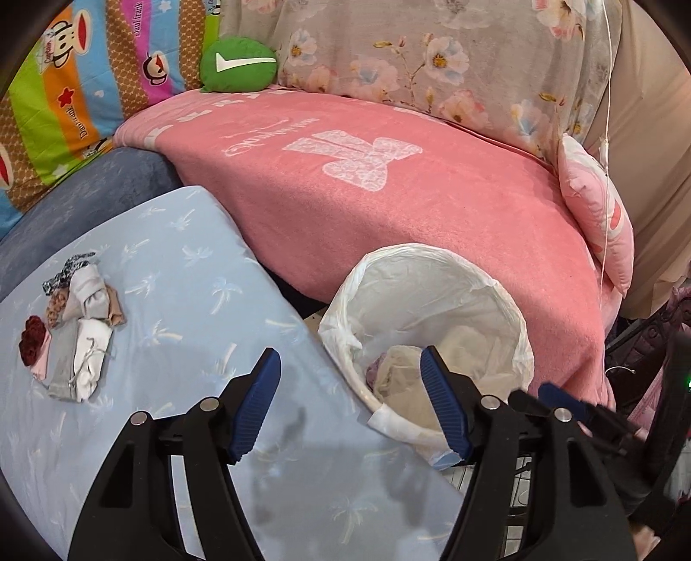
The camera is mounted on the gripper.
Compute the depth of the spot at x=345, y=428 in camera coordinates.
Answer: 209 millimeters
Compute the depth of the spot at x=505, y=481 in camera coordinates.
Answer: 44 millimeters
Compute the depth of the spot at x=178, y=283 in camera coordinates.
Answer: 279 millimeters
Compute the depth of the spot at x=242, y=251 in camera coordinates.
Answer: 330 millimeters
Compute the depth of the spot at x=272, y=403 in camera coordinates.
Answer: 215 millimeters
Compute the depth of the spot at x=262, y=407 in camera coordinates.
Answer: 93 millimeters
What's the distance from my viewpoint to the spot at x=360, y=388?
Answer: 219 millimeters
